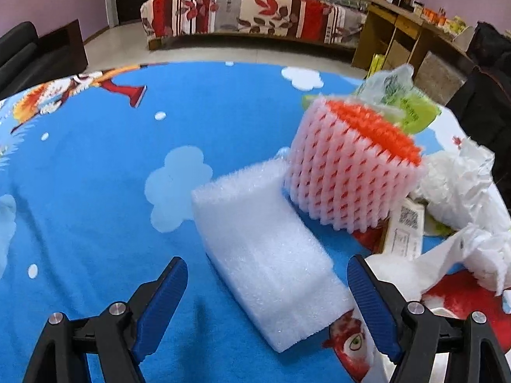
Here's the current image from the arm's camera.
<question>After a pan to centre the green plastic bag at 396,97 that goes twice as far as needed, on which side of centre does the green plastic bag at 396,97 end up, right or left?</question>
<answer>left</answer>
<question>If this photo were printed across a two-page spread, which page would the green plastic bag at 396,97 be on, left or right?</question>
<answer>right</answer>
